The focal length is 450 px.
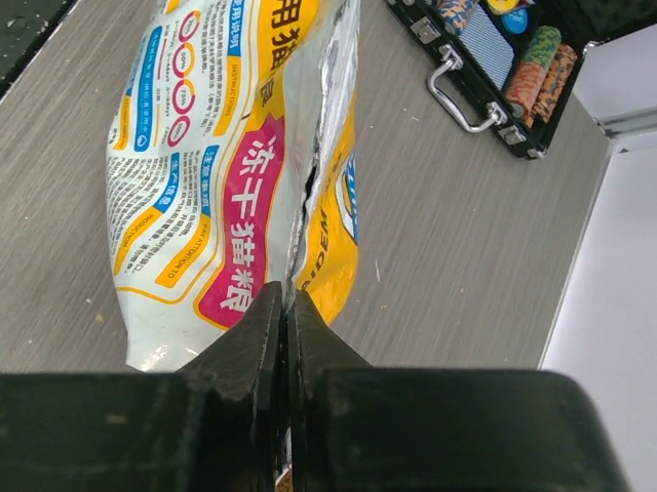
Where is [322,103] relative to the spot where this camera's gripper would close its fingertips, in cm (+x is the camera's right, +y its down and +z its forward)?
(1.4, -6.1, -1.3)

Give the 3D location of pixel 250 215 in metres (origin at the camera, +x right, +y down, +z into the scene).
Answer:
(-0.031, -0.012, 0.174)

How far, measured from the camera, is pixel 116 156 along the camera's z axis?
24.9 cm

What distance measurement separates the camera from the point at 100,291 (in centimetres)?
34.3

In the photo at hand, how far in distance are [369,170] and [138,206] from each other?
0.319 m

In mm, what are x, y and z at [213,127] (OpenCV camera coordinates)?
(-54, -55, 203)

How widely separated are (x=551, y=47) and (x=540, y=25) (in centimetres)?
4.9

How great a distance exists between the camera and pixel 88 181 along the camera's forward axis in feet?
1.112

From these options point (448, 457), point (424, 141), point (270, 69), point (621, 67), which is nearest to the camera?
point (448, 457)

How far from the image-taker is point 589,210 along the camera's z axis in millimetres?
743

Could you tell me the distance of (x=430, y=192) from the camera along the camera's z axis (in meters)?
0.546

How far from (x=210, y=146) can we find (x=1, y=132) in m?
0.218

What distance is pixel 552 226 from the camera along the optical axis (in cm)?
68.6

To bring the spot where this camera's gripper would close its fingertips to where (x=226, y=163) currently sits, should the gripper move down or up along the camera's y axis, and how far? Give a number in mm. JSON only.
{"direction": "up", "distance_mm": 53}

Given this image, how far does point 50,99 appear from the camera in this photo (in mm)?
324

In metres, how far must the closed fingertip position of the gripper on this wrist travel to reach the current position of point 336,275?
0.046

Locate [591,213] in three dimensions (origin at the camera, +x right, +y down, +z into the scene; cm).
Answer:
(42.1, -5.2, 74.6)

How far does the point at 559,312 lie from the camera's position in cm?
69.4

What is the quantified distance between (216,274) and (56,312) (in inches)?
8.68

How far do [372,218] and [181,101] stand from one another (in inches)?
12.02

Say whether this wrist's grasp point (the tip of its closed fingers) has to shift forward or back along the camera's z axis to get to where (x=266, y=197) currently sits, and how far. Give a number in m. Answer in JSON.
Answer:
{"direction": "forward", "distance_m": 0.022}

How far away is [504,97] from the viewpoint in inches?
21.96

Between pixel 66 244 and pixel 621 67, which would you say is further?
pixel 621 67

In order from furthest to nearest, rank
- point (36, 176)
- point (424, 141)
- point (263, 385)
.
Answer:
point (424, 141) > point (36, 176) > point (263, 385)

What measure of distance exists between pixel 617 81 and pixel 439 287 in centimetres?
49.7

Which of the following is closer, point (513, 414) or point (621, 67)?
point (513, 414)

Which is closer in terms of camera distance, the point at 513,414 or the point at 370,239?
the point at 513,414
